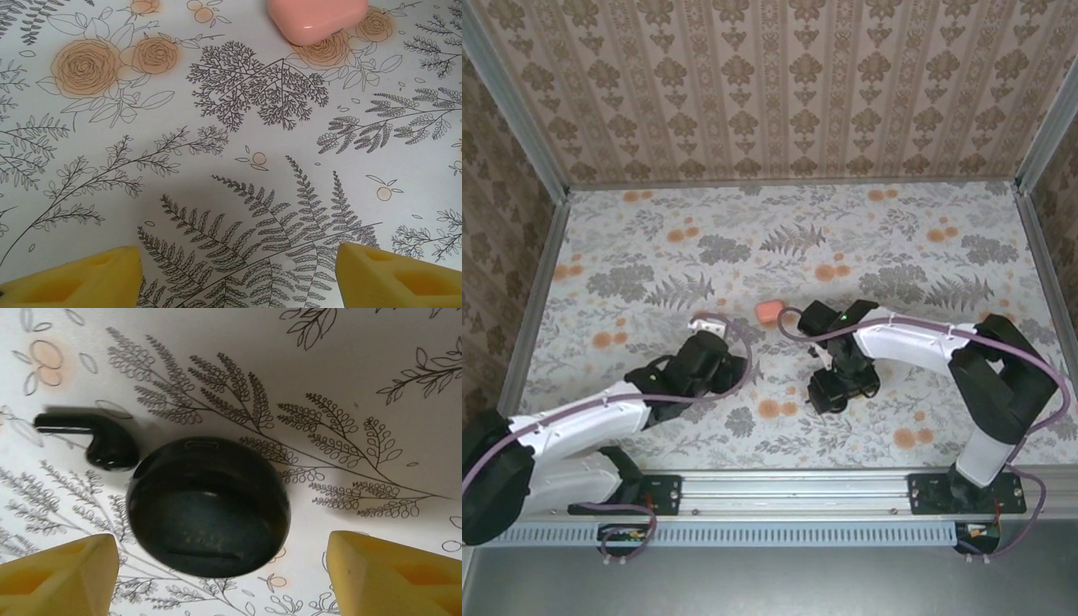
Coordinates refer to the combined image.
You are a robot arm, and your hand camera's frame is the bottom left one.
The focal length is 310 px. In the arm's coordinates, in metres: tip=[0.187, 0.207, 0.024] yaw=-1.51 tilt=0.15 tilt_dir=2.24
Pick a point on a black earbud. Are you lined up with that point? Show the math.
Black earbud: at (114, 443)
Where the gripper would land: (222, 546)
Error right in the image ≈ -0.032 m
Error up in the image ≈ 0.030 m
Image right, in the arm's axes = (cos(yaw), sin(yaw)) = (cos(-1.51), sin(-1.51)) = (0.061, -0.998)
Image up, in the arm's axes = (-sin(yaw), cos(yaw)) = (0.998, 0.061)
Move = error right * image right + error up * image up = -0.032 * (0.061, -0.998) + 0.030 * (0.998, 0.061) = (0.028, 0.034) m
New position = tip + move = (0.187, 0.207) + (0.028, 0.034) = (0.215, 0.241) m
Distance to move = sqrt(0.028^2 + 0.034^2) = 0.044 m
Lined up (within 0.02 m)? 0.044 >= 0.02, so no
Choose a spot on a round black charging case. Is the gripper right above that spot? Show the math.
Round black charging case: at (209, 504)
Where the gripper would land: (222, 546)
Error right in the image ≈ -0.003 m
Error up in the image ≈ 0.021 m
Image right, in the arm's axes = (cos(yaw), sin(yaw)) = (cos(-1.51), sin(-1.51)) = (0.061, -0.998)
Image up, in the arm's axes = (-sin(yaw), cos(yaw)) = (0.998, 0.061)
Move = error right * image right + error up * image up = -0.003 * (0.061, -0.998) + 0.021 * (0.998, 0.061) = (0.021, 0.004) m
New position = tip + move = (0.187, 0.207) + (0.021, 0.004) = (0.208, 0.211) m
Distance to move = sqrt(0.021^2 + 0.004^2) = 0.021 m
Lined up (within 0.02 m)? 0.021 >= 0.02, so no
